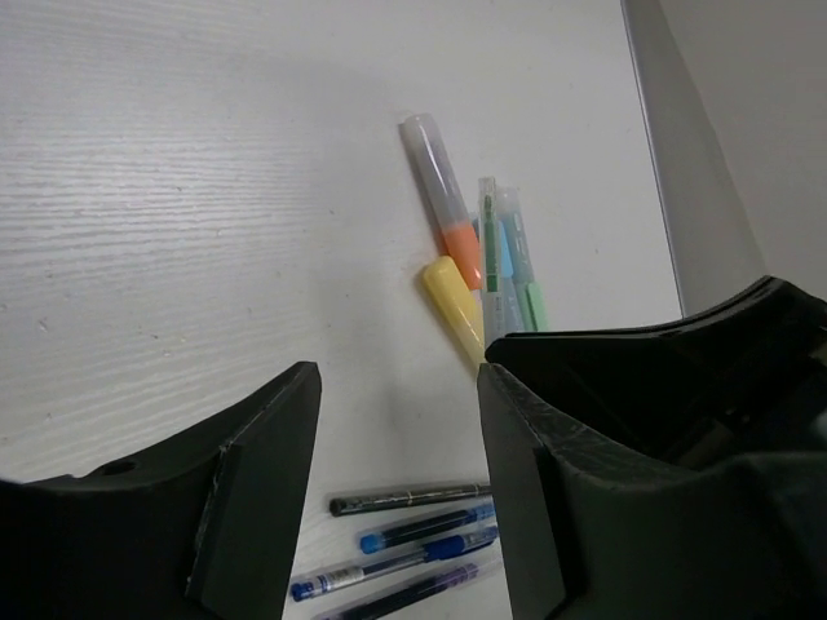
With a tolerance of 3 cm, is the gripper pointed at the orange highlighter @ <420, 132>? Nope
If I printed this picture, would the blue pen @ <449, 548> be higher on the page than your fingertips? Nope.
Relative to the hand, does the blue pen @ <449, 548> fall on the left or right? Easy: right.
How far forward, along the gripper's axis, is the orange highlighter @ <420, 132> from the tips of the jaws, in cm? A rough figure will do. It's 21 cm.
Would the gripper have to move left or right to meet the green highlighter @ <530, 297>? The answer is right.
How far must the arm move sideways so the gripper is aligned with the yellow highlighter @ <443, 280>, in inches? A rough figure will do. 1 in to the right or so.
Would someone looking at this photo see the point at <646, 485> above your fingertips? Nope.
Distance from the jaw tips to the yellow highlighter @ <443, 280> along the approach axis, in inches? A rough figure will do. 5 in forward.
